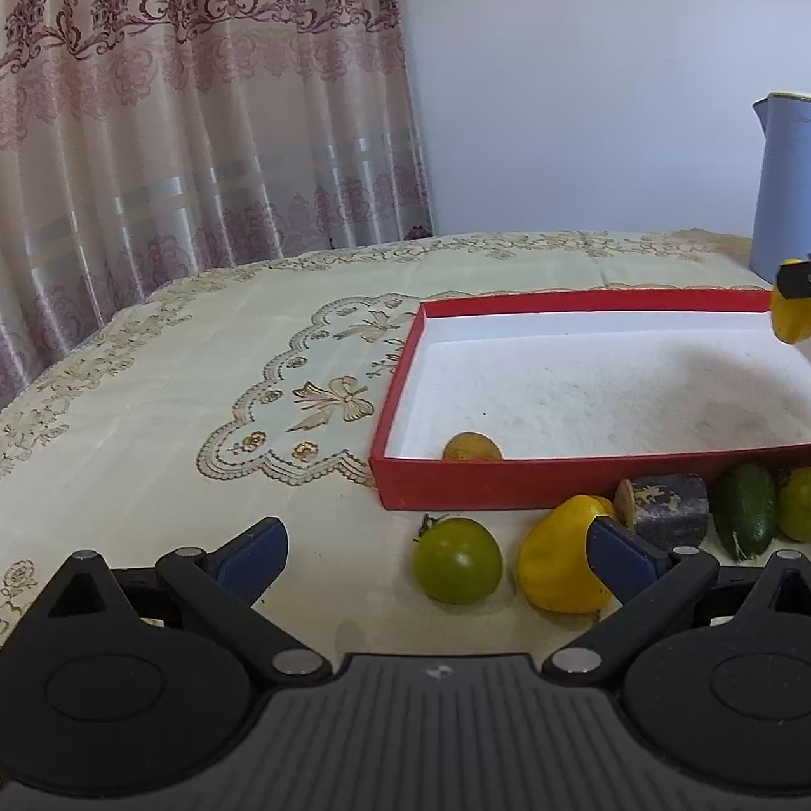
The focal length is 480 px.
In a left-right flipped copy of this picture, which side would the green avocado be on relative to the green tomato at [458, 560], left or right?
left
If the green avocado were shoved sideways into the yellow fruit at [559, 556], which side of the green avocado would take the hit, left or right, as the camera sees it?
left
